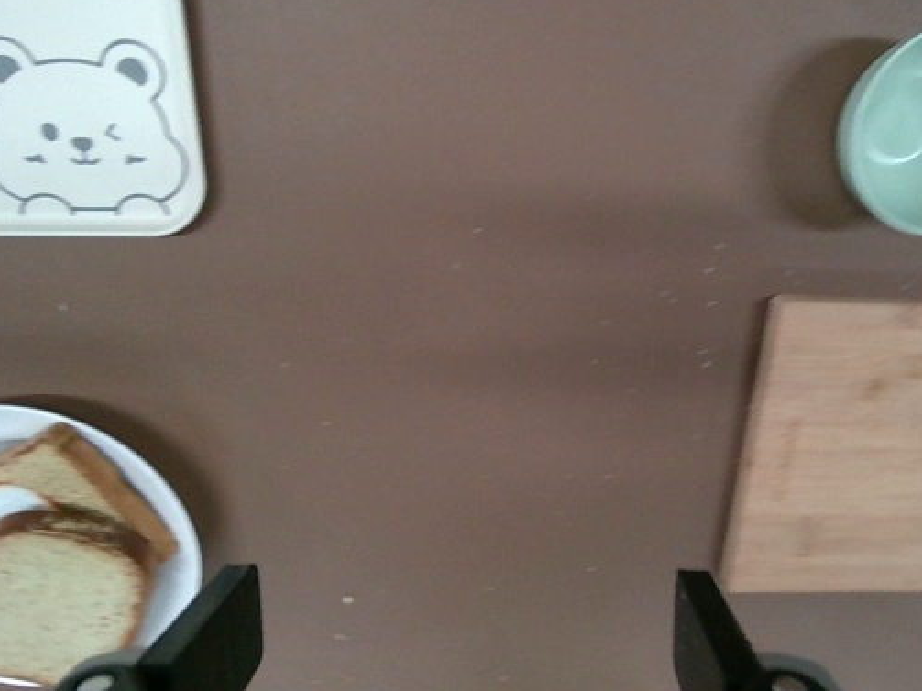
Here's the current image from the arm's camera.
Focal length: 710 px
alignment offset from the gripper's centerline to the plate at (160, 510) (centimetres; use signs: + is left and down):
(22.9, 9.7)
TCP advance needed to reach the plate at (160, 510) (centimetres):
30.2
